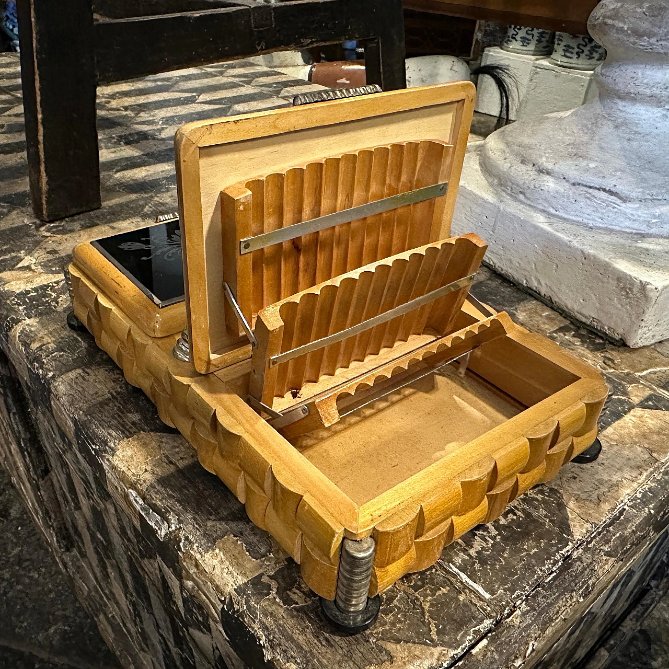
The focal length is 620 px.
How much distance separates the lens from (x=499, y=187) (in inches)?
53.8

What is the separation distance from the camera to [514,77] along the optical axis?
2770 mm

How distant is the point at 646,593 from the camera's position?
1.16 metres

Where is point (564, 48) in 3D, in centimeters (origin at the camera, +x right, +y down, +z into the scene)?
(95, -118, 256)

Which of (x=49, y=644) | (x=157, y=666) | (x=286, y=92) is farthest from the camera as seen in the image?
(x=286, y=92)

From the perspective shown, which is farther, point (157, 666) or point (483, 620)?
point (157, 666)

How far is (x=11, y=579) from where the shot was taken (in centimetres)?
140

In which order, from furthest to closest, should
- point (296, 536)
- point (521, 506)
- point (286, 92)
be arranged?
point (286, 92) → point (521, 506) → point (296, 536)

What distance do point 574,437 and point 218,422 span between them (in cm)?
45

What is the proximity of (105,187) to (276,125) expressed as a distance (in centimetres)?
112

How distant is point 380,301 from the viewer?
0.80m

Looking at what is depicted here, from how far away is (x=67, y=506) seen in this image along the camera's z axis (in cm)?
121

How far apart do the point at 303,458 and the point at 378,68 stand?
1.48m

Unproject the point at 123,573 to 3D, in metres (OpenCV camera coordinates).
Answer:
(-0.36, 0.40, 1.04)

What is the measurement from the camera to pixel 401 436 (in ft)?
2.79

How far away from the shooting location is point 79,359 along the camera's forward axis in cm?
102

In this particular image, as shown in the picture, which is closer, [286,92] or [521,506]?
[521,506]

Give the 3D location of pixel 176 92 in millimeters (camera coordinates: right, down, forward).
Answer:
(-598, -919, 2348)

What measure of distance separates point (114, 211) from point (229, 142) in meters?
0.98

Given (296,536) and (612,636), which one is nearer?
(296,536)

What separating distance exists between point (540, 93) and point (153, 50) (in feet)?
6.29

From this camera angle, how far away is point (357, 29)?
5.64ft

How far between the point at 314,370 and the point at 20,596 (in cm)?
103
